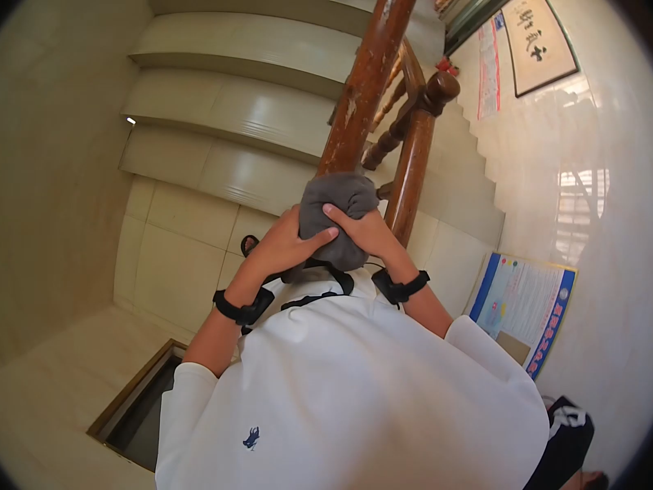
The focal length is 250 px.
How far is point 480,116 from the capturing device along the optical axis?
1.889 metres

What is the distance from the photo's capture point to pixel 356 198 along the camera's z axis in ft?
1.254

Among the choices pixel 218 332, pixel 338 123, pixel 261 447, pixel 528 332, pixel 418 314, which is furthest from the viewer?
pixel 528 332

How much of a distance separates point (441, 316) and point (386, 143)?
0.817 m

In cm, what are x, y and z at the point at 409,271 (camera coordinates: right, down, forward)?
(13.7, 4.3, 39.5)

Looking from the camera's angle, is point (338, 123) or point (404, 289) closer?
point (404, 289)

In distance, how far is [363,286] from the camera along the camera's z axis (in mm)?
515

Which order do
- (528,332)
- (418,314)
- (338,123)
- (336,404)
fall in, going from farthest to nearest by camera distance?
1. (528,332)
2. (338,123)
3. (418,314)
4. (336,404)

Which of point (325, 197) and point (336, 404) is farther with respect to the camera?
point (325, 197)

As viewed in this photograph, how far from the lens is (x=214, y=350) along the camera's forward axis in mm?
332

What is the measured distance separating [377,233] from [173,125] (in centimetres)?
129.1

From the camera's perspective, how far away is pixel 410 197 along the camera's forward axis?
2.116 feet

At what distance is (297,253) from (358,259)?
10.4 cm

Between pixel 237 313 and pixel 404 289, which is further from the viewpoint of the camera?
pixel 404 289

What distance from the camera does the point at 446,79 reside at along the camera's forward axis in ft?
1.665

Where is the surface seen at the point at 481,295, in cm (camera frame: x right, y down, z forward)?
(108.2, 34.3, 147.5)

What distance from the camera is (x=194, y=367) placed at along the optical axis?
318 mm

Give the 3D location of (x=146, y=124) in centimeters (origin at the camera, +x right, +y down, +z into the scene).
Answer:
(-100.1, -68.9, 101.7)

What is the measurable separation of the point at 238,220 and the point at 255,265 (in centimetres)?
106.4

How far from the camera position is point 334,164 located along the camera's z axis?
0.499 metres

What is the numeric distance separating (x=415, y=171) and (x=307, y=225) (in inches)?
15.97

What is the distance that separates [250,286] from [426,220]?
1422 millimetres

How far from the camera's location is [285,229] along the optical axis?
15.07 inches
